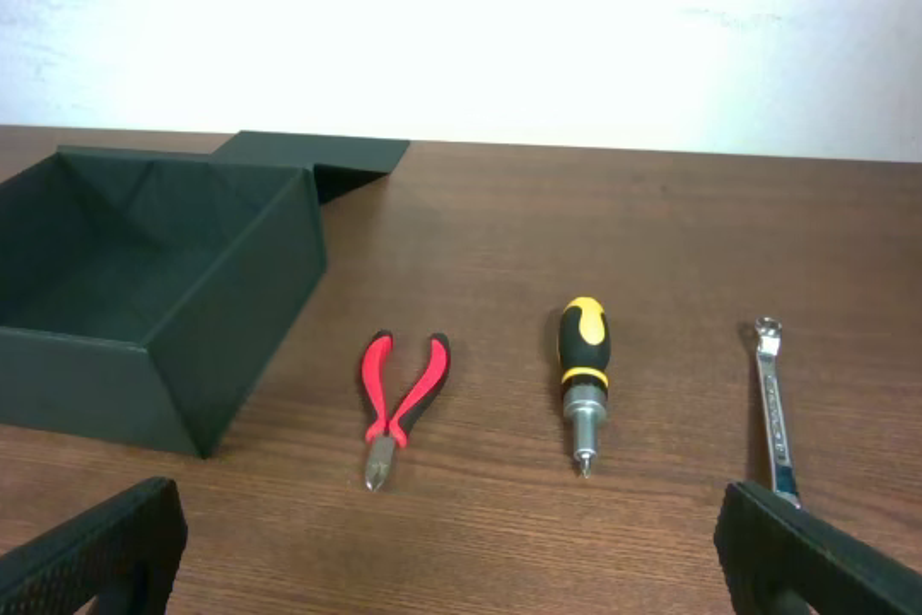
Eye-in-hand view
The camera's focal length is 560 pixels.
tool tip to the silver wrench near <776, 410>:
278 millimeters
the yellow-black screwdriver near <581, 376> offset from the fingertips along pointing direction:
185 millimeters
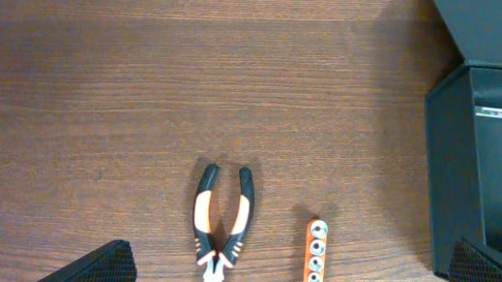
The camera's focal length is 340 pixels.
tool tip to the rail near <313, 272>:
223 millimeters
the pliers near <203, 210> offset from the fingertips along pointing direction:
176 millimeters
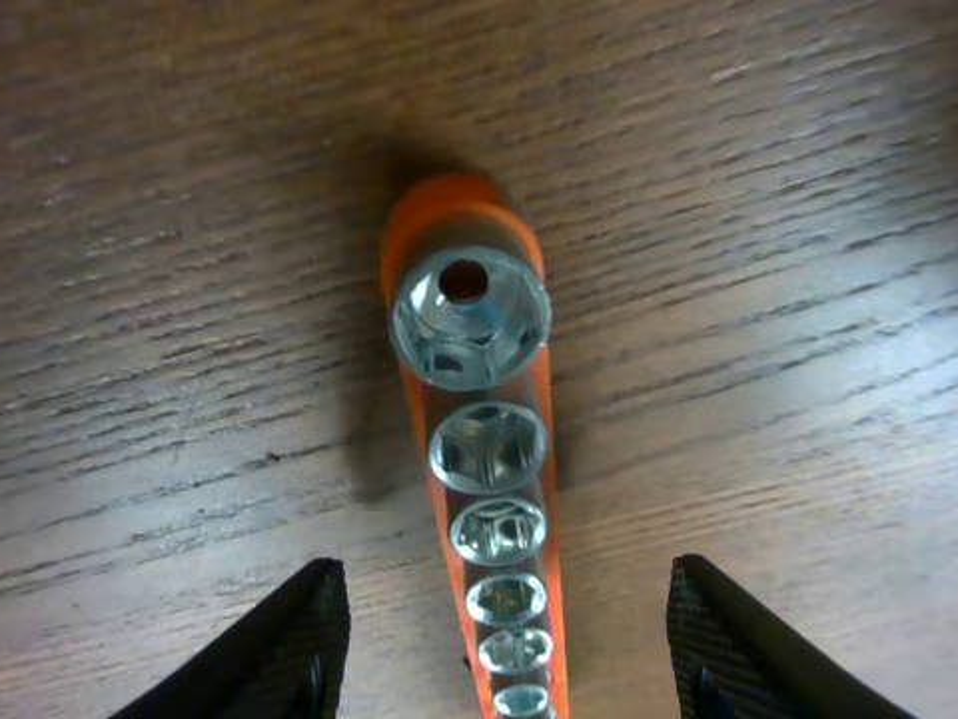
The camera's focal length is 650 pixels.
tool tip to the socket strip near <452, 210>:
56 millimeters
